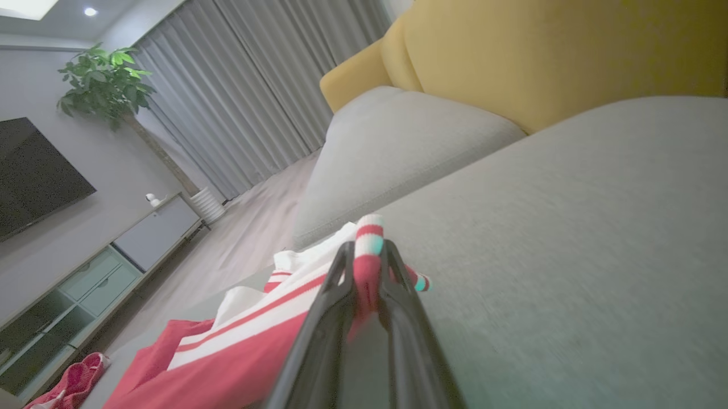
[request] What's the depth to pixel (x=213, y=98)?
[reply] approximately 11.1 ft
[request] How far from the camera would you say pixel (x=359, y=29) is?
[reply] approximately 10.1 ft
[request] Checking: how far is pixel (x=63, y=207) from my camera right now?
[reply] approximately 6.6 ft
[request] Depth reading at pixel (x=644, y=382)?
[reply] approximately 0.4 ft
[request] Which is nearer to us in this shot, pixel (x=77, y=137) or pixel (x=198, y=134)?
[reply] pixel (x=77, y=137)
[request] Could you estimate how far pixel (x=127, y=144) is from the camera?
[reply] approximately 9.2 ft
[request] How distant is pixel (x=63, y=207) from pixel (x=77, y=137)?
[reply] approximately 2.6 ft
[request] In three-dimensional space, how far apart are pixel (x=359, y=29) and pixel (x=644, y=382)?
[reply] approximately 12.3 ft
